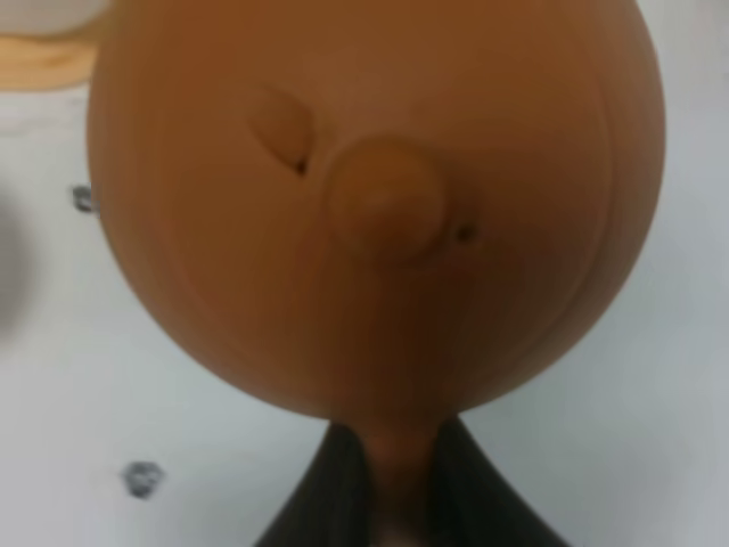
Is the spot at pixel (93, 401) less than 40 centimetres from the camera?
yes
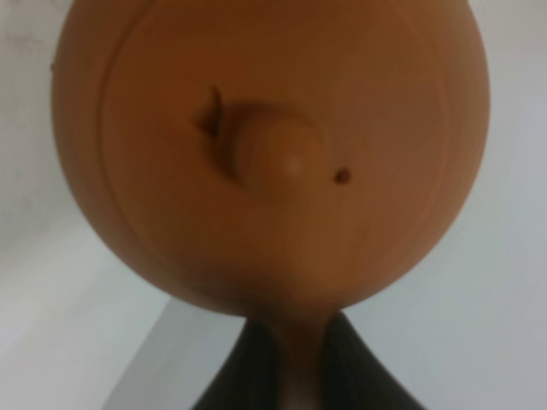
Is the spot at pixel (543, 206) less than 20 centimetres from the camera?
no
